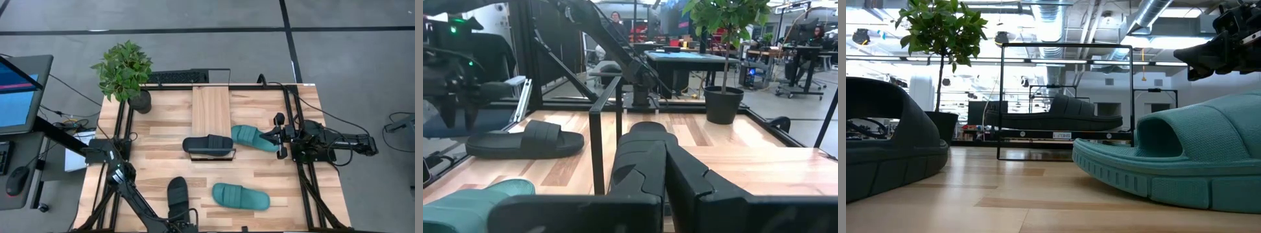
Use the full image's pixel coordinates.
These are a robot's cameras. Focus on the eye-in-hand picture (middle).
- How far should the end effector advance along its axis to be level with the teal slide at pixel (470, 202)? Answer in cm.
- 10.9 cm
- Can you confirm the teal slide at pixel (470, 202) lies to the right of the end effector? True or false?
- false
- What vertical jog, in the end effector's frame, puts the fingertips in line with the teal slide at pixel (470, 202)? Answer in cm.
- 13.6 cm down
